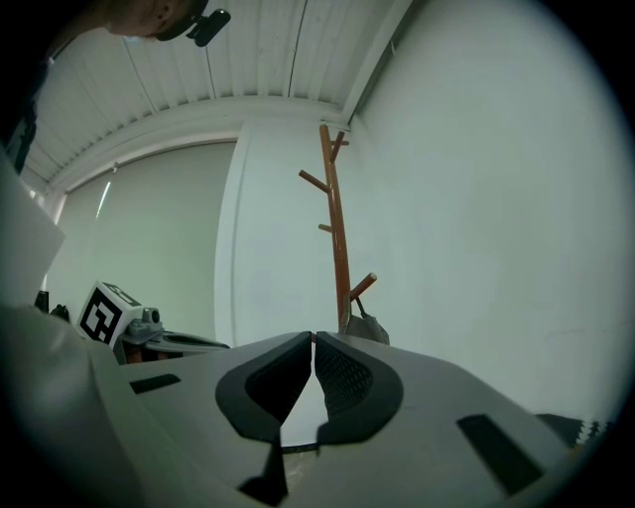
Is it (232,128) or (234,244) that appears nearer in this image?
(234,244)

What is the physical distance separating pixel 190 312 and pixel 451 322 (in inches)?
57.43

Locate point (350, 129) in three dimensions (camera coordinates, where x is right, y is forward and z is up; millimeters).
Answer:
(327, 1225, 1260)

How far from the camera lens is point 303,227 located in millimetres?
925

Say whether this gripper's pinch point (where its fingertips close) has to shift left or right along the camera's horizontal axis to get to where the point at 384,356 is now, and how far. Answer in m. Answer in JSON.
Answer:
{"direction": "right", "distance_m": 0.040}

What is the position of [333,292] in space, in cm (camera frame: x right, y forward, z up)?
(9.2, 85.6, -21.5)

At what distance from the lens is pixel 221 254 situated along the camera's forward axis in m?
0.81

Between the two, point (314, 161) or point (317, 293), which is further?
point (314, 161)

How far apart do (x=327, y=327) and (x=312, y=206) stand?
759 millimetres

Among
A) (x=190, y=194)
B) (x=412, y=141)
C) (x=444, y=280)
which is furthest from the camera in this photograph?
(x=190, y=194)

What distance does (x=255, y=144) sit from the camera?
1028mm

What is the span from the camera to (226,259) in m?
0.81

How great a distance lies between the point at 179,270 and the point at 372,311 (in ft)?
4.24

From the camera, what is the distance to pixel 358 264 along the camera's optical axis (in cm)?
91.7

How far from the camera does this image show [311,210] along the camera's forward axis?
0.96 meters

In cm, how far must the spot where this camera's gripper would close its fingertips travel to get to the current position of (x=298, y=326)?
76.8

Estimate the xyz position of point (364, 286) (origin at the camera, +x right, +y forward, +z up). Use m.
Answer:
(0.095, 0.295, -0.063)

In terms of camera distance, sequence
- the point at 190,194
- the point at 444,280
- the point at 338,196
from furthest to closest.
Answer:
1. the point at 190,194
2. the point at 444,280
3. the point at 338,196

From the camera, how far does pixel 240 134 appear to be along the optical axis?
1.03m

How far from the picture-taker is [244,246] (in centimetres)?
84.5

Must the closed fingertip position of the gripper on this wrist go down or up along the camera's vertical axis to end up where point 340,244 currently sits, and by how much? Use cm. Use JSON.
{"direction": "up", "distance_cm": 7.8}

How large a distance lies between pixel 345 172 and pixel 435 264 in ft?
2.95

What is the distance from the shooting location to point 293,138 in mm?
1096

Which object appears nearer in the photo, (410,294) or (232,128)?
(410,294)

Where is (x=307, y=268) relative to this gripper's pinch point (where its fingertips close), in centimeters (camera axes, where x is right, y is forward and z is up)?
(-5.7, 76.4, -2.4)

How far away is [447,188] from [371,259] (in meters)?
0.59

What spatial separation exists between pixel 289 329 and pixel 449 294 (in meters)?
0.83
